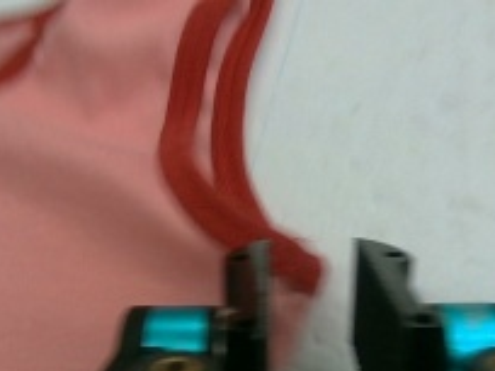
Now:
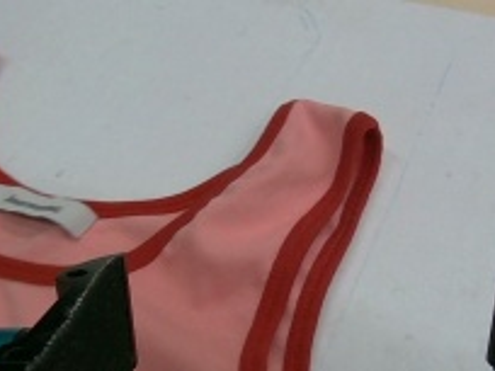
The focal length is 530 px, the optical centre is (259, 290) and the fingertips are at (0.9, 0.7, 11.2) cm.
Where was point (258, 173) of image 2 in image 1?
out of view
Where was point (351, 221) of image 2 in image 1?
[263, 3]
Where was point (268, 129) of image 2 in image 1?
out of view
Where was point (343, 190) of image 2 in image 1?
out of view
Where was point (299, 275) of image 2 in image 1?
[212, 61]
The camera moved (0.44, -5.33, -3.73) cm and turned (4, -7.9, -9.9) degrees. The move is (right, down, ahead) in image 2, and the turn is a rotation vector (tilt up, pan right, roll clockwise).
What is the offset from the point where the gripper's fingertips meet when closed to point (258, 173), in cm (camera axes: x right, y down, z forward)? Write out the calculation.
In image 1: out of view, so can't triangulate
Depth by eye ≈ 22.6 cm
Right of the camera = (x − centre x) × depth ÷ focal length = (258 − 259) × 22.6 ÷ 530 = 0.0 cm
Down from the camera = (y − centre y) × depth ÷ focal length = (173 − 290) × 22.6 ÷ 530 = -5.0 cm
From the fingertips = (right, down, depth) − fingertips = (0.0, -5.0, 22.6) − (0.9, 0.7, 11.2) = (-0.9, -5.7, 11.4) cm
Between the fingers? no
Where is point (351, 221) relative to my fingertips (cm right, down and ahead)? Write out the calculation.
In image 1: (263, 3)
Lens distortion: small
Corrected for the turn = (263, 3) rotated by (-4, 7.9, 9.9) degrees = (380, 56)
Parallax in y = 56 − 221 = -165 px
Pixels from centre = 56 − 290 = -234 px
Depth = (focal length × move down − pixels from centre × move ahead) ÷ parallax = (530 × (-5.33) − (-234) × (-3.73)) ÷ (-165) = (-2824.9 − 872.82) ÷ (-165) = -3697.72 ÷ (-165) = 22.4 cm
Right of the camera = (x − centre x) × depth ÷ focal length = (351 − 259) × 22.4 ÷ 530 = 3.9 cm
Down from the camera = (y − centre y) × depth ÷ focal length = (221 − 290) × 22.4 ÷ 530 = -2.9 cm
From the fingertips = (right, down, depth) − fingertips = (3.9, -2.9, 22.4) − (0.9, 0.7, 11.2) = (3.0, -3.6, 11.2) cm
Between the fingers? no
